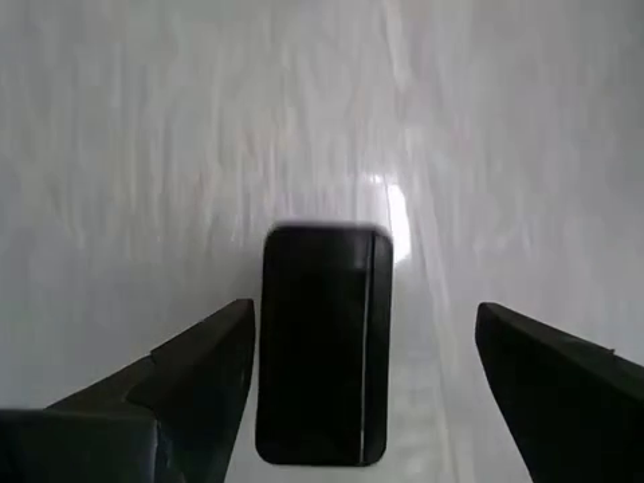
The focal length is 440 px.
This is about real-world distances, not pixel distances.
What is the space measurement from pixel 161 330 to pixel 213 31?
12.8 centimetres

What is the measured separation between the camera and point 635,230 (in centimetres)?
18.8

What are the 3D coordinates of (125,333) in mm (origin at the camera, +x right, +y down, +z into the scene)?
(-80, 37, 176)

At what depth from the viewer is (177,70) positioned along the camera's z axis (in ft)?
0.61

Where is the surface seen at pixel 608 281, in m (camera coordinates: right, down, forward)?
(0.124, 0.017, 0.186)

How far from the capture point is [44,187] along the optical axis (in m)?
0.18

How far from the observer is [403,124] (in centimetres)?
18.7

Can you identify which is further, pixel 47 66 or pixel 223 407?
pixel 47 66

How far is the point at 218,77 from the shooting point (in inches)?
7.28

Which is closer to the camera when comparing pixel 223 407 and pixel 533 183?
pixel 223 407

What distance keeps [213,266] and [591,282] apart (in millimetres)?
161

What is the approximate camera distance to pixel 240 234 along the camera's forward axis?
18.1 centimetres

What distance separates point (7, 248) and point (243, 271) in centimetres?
9.7

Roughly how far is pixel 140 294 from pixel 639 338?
0.698 feet

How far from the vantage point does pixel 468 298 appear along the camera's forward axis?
18.3 cm

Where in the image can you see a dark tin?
[325, 344]

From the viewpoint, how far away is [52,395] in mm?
173
